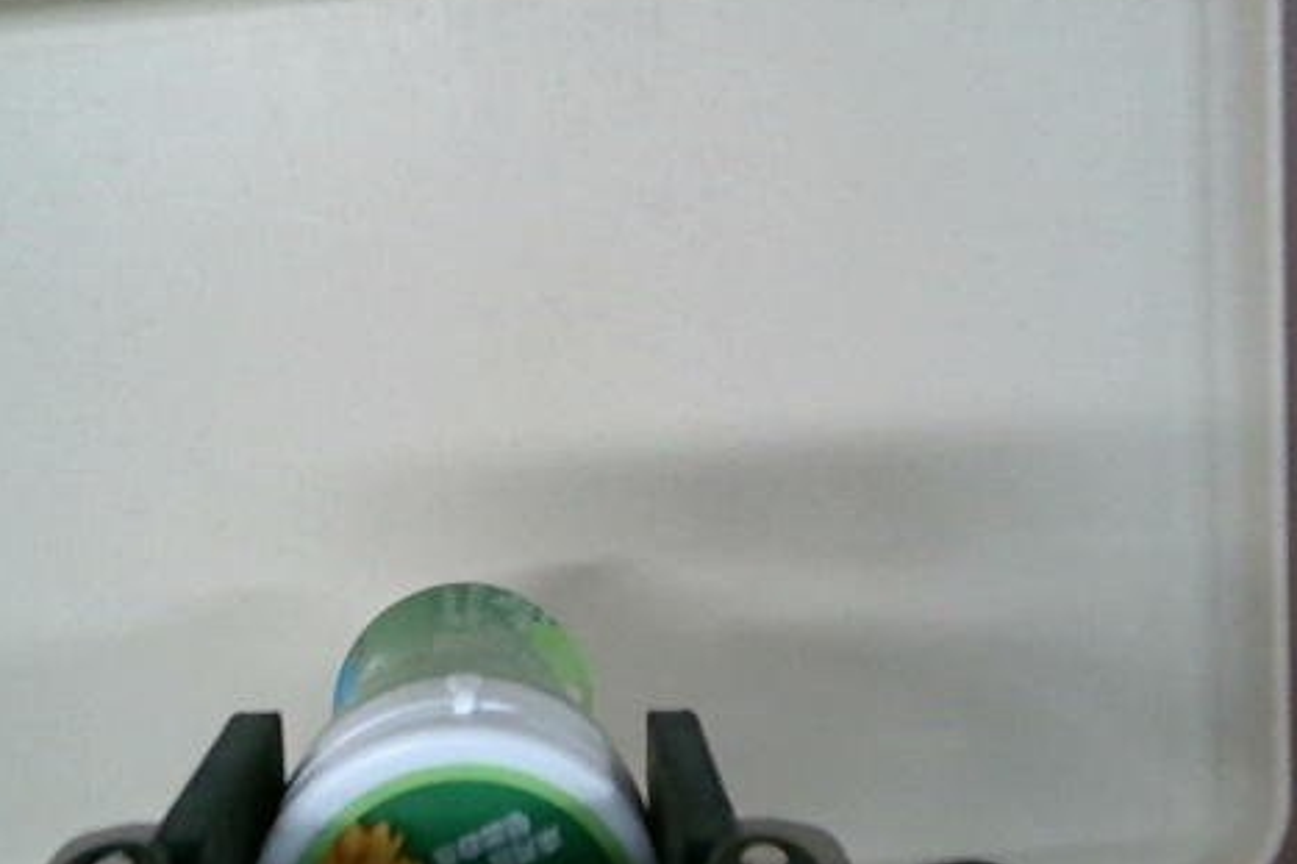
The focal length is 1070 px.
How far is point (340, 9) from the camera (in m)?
0.272
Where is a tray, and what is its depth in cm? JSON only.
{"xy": [467, 268], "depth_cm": 27.8}
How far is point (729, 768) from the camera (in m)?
0.290
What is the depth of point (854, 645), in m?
0.286
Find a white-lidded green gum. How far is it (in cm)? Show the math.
Location: (462, 823)
Edges: (279, 815), (642, 815)
Size in the image = 642 - 279 = 363 px
True size ≈ 4.6 cm
Depth = focal length · true size / size in the image = 1070 · 4.6 / 363 = 13.6 cm
